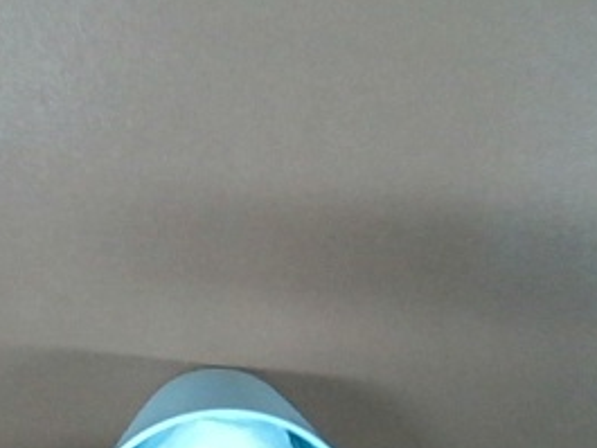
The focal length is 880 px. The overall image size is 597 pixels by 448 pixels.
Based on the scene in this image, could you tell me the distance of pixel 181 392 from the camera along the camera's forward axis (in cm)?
26.4

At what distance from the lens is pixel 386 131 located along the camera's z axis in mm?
295

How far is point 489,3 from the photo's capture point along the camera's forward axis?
11.65 inches

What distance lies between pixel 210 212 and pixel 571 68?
0.122m

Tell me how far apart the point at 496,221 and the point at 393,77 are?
0.058m

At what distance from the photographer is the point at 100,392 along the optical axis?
29.1 cm

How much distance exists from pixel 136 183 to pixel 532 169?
0.422ft

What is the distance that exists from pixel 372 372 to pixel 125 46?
0.136 meters

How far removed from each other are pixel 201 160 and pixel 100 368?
78 mm

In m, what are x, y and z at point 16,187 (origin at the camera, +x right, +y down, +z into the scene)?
(-0.092, -0.012, 0.281)

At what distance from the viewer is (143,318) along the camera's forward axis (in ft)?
0.954

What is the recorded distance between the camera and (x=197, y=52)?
28.5cm

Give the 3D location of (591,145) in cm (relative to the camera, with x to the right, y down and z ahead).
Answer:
(9.2, -2.4, 30.4)

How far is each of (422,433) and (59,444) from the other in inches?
5.00

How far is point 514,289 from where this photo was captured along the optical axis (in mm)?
306

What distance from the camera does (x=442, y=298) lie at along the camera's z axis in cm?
30.3

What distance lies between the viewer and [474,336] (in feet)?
1.003

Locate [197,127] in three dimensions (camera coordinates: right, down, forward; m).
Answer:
(-0.033, -0.031, 0.287)
